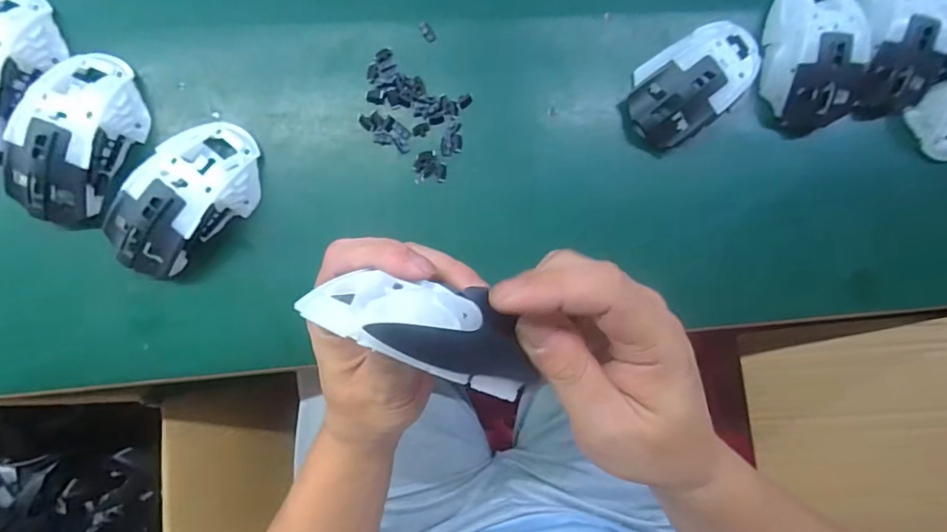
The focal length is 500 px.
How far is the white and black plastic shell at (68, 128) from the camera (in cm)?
33.1
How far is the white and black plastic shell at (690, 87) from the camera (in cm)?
38.1
